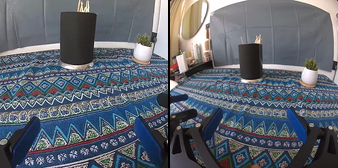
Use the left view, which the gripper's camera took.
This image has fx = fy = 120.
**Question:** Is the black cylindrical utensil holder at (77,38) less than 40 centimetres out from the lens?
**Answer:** yes

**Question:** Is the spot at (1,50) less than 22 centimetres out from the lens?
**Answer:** no

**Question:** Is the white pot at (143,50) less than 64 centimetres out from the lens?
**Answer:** yes

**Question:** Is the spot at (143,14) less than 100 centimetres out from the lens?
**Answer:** yes

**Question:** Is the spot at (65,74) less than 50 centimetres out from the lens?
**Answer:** yes

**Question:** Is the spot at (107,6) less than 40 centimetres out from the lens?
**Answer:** no

